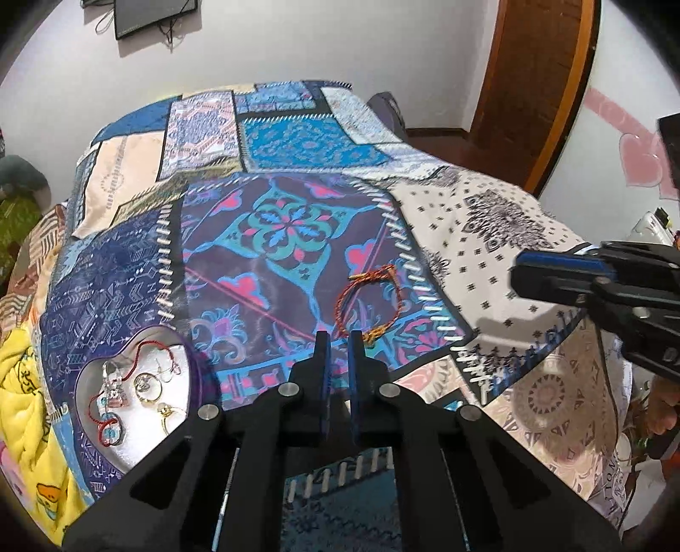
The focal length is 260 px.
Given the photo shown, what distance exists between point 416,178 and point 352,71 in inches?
50.97

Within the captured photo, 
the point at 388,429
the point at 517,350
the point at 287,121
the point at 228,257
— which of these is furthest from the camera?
the point at 287,121

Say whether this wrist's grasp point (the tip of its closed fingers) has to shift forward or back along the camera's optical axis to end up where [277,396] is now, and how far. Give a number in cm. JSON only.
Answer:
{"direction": "back", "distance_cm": 5.4}

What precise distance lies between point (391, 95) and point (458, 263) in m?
1.484

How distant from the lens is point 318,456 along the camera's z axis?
4.77 inches

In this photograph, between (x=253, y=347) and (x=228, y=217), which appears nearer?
(x=253, y=347)

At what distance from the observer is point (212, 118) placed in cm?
45.9

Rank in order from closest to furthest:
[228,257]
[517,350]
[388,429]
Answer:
[388,429]
[517,350]
[228,257]

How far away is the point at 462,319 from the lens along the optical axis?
0.188m

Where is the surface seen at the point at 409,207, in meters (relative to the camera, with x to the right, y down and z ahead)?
(0.065, -0.064, 0.240)

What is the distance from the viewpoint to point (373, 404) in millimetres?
76

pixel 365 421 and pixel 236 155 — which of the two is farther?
pixel 236 155

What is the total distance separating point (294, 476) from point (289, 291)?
124 mm

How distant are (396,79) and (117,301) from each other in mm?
1742

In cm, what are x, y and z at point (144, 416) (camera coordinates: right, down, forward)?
(-11.0, 8.0, 9.8)

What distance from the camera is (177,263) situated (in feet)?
0.592

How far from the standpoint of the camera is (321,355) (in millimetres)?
103

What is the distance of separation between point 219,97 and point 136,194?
340 mm

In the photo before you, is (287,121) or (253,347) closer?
(253,347)

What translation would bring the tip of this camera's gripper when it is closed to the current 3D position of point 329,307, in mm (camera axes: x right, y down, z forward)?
(-8, -11, 56)

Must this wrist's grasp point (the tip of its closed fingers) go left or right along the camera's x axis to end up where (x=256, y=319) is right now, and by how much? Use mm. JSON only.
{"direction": "left", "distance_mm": 58}

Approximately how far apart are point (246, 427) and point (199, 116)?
64.1 centimetres

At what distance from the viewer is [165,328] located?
126 millimetres

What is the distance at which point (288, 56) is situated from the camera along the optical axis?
949mm

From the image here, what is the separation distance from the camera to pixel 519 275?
105 mm

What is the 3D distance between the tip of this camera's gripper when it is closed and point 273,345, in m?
0.057

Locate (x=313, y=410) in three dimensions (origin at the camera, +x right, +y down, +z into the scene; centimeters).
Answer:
(-0.9, 4.3, 7.4)
